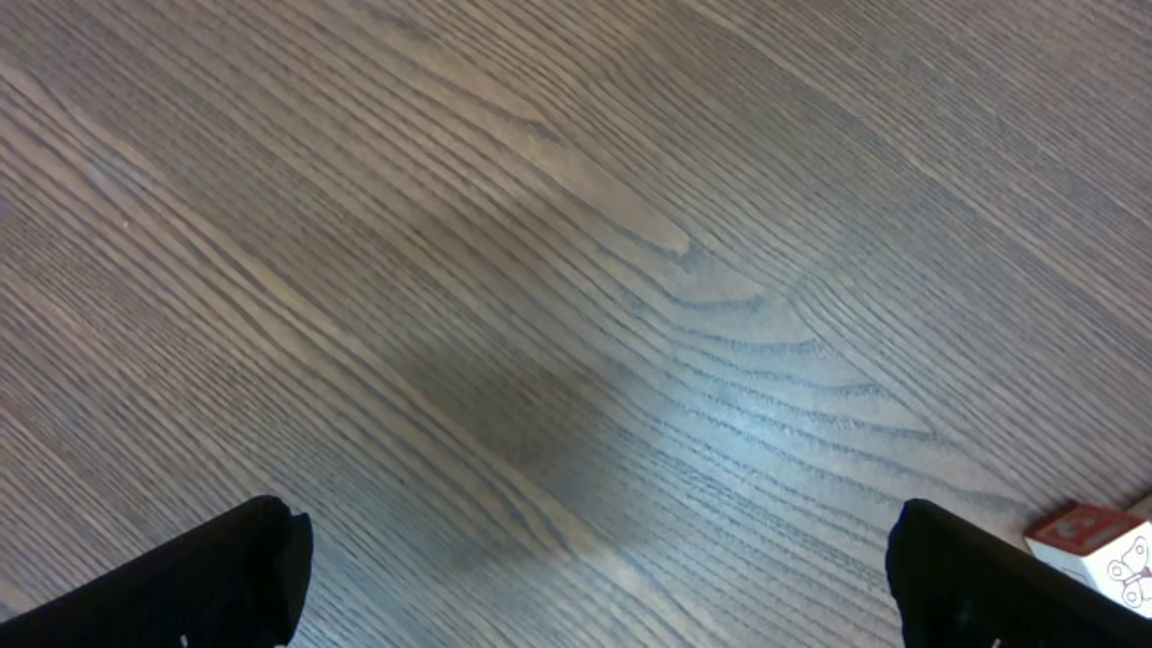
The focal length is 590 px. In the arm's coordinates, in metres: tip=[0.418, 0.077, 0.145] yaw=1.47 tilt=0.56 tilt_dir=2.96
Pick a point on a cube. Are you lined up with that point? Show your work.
Cube: pixel (1089, 540)
Spot straight below the gripper: (559, 441)
Gap right in the picture ~ 0.206 m
Gap up in the picture ~ -0.035 m
Picture right, in the arm's axes = (cos(yaw), sin(yaw)) = (cos(1.47), sin(1.47)) = (0.101, 0.995)
Picture up, in the arm's axes = (-sin(yaw), cos(yaw)) = (-0.995, 0.101)
Move = gap right * picture right + gap up * picture up = 0.206 * (0.101, 0.995) + (-0.035) * (-0.995, 0.101) = (0.056, 0.201) m
Goal = tip + move = (0.418, 0.077) + (0.056, 0.201) = (0.474, 0.278) m
Distance to move = sqrt(0.056**2 + 0.201**2) = 0.209 m
Lined up (within 0.02 m)? 0.209 >= 0.02, so no
